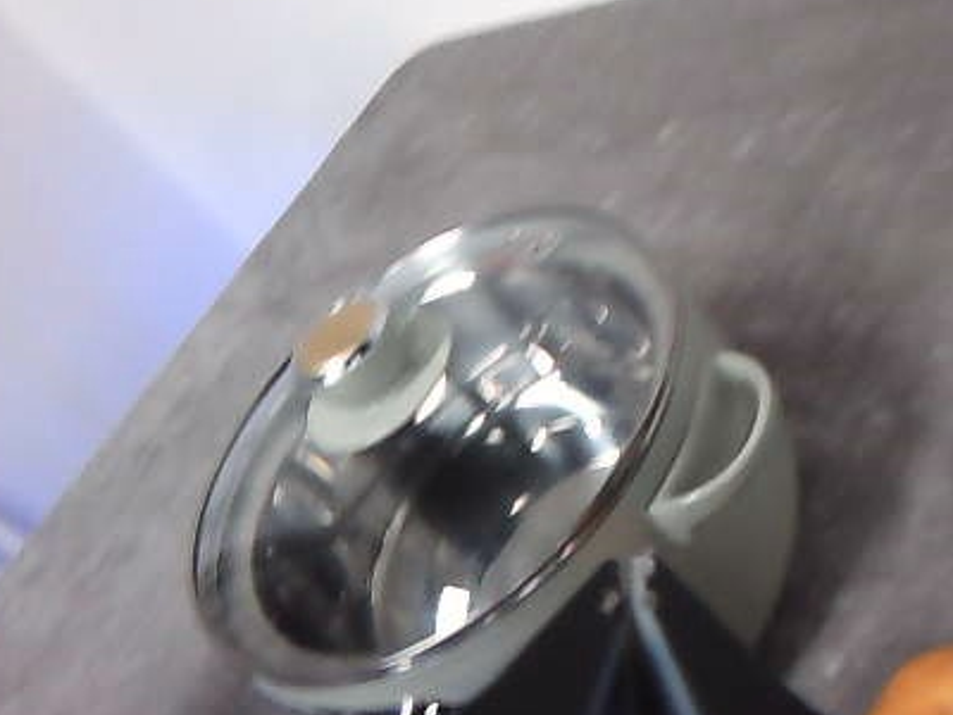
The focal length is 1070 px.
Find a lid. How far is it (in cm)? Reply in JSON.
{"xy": [437, 439], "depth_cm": 52.9}
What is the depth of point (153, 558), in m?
0.754
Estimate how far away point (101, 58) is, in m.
1.416
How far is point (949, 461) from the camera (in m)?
0.478
